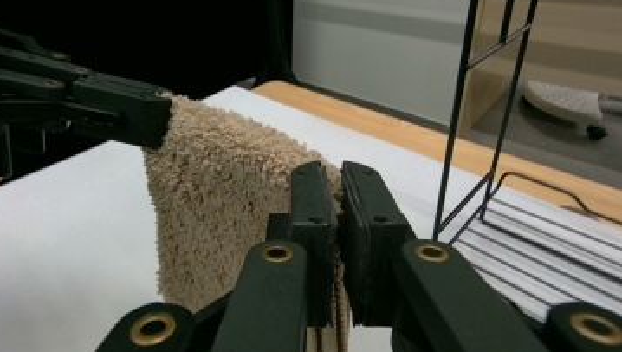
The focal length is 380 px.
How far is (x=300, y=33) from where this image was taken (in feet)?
6.100

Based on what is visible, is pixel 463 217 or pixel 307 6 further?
pixel 307 6

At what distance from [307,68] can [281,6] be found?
432mm

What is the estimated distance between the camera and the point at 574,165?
4.678 feet

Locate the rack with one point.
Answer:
(489,169)

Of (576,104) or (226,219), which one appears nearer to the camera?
(226,219)

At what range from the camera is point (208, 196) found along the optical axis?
15.4 cm

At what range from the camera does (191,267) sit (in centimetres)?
17.9

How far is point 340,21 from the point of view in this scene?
1.679m

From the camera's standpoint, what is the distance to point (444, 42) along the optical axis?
1425 millimetres

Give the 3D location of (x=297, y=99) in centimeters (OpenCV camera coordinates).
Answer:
(-2.5, -13.8, 67.7)

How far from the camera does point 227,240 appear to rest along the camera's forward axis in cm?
15.3

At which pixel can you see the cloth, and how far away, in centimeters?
(219, 188), 14.6 centimeters

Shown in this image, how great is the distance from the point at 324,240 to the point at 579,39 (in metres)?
1.445

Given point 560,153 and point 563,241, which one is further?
point 560,153

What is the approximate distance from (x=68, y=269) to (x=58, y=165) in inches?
8.60

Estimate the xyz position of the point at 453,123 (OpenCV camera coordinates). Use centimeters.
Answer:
(8.7, -3.2, 23.2)

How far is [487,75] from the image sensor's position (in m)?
1.607

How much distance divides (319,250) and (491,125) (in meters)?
1.838
